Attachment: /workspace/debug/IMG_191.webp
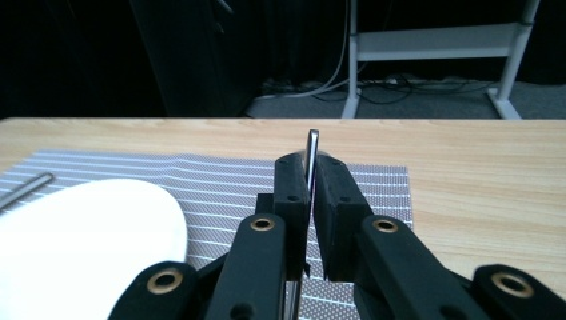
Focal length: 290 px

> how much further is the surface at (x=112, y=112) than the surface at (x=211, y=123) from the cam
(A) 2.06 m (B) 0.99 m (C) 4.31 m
B
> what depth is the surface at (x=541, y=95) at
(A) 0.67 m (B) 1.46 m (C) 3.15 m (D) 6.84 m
B
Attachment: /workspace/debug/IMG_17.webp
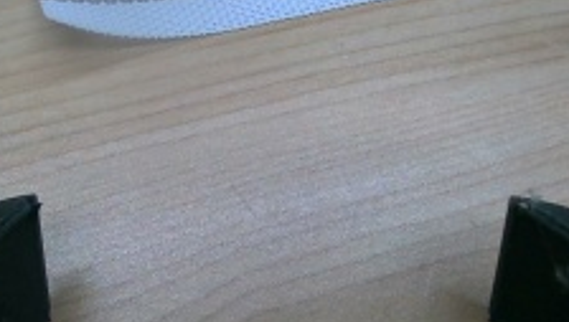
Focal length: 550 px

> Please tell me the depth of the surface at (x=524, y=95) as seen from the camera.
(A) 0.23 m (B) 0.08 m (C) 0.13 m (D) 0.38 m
C
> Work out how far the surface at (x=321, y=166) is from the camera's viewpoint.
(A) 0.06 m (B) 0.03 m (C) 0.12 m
C
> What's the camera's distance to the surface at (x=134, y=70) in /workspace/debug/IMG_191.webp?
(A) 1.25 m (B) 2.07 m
A
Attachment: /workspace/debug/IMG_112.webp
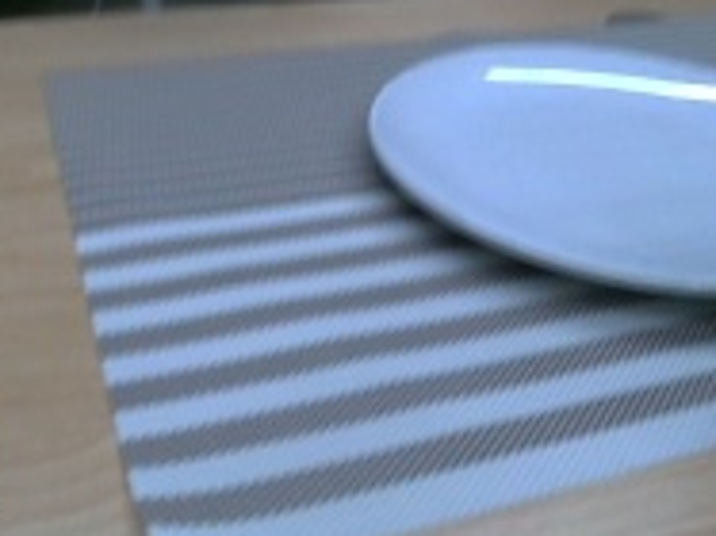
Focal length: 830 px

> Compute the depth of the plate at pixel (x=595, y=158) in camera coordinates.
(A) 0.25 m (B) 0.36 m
B
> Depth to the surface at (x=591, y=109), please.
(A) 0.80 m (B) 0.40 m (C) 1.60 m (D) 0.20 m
B
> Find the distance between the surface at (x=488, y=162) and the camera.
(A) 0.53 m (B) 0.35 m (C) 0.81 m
B
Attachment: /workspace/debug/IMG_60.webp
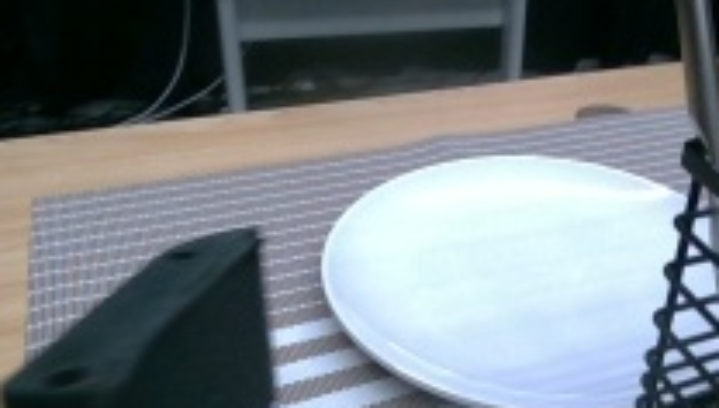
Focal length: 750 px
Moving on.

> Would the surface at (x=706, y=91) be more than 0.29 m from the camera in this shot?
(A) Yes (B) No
B
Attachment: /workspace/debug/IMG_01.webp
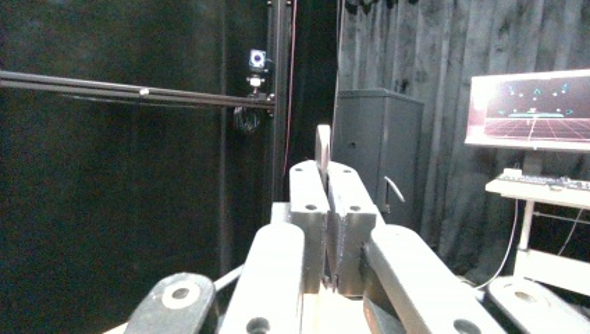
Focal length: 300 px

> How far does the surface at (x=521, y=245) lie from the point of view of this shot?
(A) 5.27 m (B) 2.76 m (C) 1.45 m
C
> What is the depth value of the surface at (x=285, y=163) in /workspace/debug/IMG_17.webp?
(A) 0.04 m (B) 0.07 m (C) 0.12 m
C
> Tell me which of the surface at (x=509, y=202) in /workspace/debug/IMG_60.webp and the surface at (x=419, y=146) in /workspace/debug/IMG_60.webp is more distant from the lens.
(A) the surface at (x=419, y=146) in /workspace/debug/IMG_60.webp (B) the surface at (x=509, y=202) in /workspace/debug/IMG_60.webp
A
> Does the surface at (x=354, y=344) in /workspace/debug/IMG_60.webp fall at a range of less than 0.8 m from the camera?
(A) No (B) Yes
B
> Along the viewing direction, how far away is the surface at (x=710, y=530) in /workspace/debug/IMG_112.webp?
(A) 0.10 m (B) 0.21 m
B
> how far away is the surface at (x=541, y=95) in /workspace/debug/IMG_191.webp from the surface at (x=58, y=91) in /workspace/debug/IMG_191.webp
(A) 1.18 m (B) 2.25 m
B
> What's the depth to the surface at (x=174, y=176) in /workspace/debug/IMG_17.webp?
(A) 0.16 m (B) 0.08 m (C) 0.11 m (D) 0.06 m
C
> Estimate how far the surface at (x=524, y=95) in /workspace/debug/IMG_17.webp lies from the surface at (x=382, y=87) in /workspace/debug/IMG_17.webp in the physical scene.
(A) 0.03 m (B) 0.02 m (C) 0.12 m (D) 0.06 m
A
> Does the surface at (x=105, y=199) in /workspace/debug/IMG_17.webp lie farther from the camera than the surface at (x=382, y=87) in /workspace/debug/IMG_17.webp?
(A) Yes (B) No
B
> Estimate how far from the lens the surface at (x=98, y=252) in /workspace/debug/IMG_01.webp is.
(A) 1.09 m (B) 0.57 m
A
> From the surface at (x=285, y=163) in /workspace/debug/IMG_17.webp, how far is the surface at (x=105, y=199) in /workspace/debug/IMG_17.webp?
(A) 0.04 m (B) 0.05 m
A
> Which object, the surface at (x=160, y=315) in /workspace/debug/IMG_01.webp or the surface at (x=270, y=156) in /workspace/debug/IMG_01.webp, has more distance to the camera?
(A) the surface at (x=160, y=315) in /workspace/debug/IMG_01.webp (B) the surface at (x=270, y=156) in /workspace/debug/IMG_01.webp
B
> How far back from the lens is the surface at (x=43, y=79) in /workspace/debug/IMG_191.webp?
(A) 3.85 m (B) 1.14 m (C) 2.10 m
B
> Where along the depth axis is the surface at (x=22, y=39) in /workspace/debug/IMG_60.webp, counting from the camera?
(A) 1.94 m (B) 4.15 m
A
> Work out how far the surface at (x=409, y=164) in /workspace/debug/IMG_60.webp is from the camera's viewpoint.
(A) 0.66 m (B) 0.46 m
B
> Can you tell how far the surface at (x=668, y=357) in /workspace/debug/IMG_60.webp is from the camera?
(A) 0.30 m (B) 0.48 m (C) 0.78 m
A
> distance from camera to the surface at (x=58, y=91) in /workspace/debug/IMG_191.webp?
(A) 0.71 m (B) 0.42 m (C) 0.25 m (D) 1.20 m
D
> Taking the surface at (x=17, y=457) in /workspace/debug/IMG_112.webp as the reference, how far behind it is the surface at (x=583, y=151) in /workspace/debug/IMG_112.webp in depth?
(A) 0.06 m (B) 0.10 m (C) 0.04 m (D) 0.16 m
D
